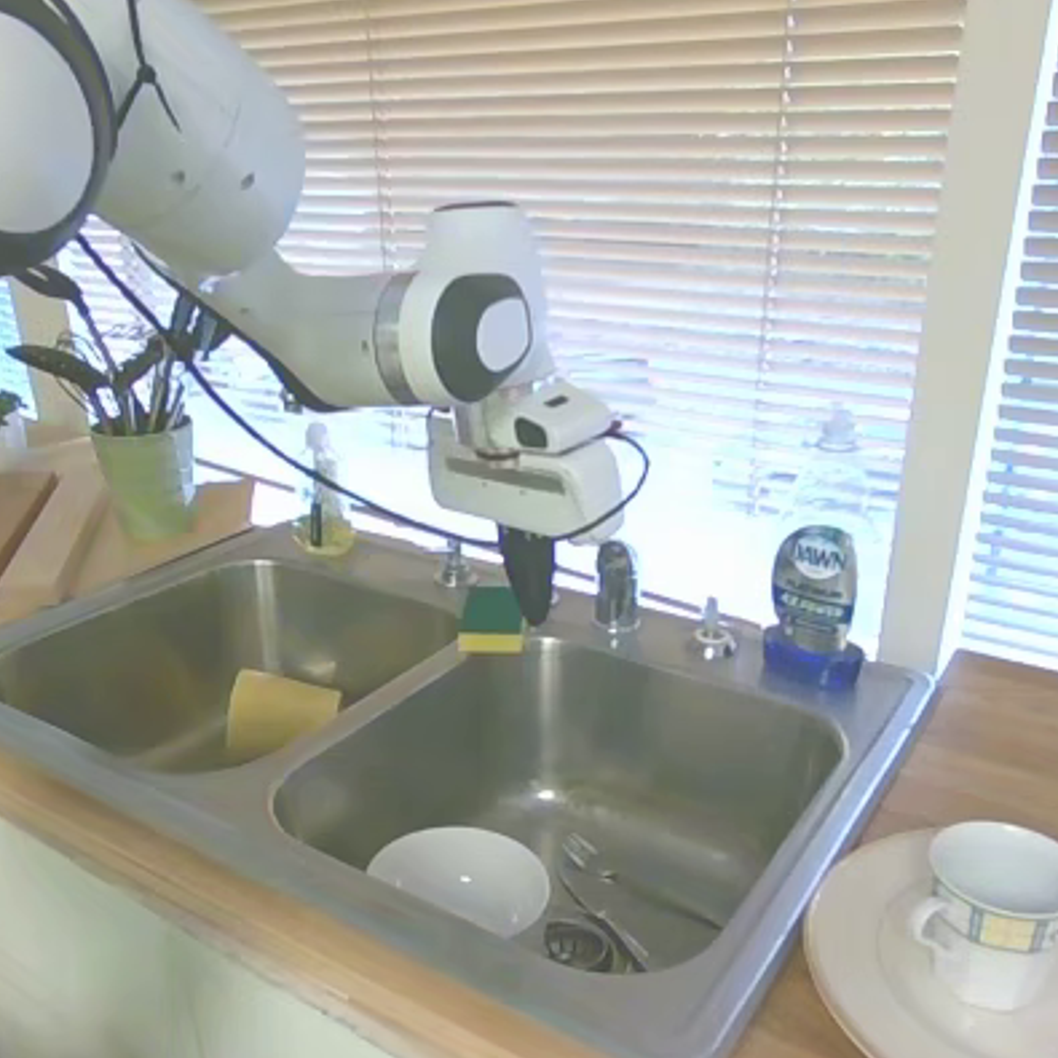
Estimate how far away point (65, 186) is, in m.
0.375
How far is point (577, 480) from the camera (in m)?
0.775
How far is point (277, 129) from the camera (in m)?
0.509
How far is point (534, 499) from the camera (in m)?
0.828
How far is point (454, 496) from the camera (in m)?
0.907
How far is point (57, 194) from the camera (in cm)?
37.3
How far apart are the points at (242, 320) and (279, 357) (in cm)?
5.3
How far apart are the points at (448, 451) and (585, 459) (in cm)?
15.1
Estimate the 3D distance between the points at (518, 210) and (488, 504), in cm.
23.4
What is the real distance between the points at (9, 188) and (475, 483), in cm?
54.3
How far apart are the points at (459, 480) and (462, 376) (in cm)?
20.1
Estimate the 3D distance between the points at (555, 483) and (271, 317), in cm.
24.2
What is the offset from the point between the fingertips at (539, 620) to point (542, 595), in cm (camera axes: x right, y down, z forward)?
0.1, -2.1, -2.2
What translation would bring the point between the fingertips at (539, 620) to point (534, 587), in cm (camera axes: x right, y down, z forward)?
-0.6, -2.7, -3.4
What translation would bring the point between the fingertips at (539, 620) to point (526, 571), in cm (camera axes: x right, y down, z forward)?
-1.3, -4.1, -3.5
